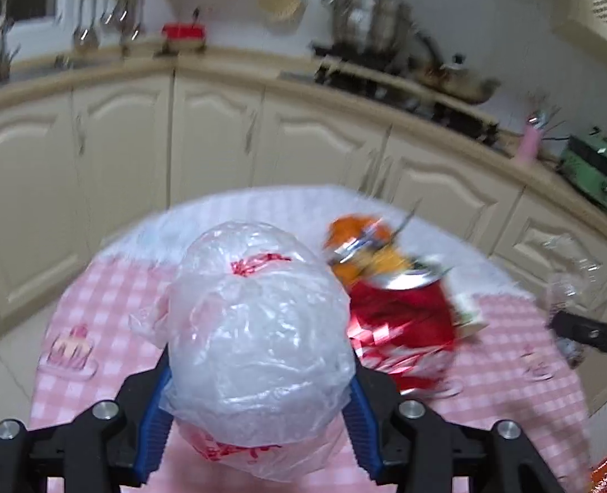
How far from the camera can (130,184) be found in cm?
116.2

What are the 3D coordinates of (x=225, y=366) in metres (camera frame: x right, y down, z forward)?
(-0.019, 0.031, 0.082)

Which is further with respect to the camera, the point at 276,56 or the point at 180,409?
the point at 276,56

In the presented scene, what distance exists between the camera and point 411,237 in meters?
0.472

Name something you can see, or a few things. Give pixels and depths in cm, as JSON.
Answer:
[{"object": "crumpled plastic bag", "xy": [259, 330], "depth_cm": 8.8}, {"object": "desk", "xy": [521, 363], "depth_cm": 31.0}]

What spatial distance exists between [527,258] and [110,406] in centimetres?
104.5

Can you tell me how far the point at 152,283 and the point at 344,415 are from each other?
0.252 metres

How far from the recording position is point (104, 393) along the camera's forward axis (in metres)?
0.196

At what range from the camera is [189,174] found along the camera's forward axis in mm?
1283

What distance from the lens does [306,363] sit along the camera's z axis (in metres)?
0.085

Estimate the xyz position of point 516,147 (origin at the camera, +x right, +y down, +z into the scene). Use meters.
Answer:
(0.817, -0.373, 1.080)

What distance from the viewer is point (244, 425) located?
79 millimetres

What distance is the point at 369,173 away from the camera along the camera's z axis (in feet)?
3.180

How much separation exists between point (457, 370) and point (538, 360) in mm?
135

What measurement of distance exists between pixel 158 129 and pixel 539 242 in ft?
4.398

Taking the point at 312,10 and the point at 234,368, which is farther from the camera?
the point at 312,10

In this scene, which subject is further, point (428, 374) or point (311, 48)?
point (311, 48)

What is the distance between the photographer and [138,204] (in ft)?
4.090
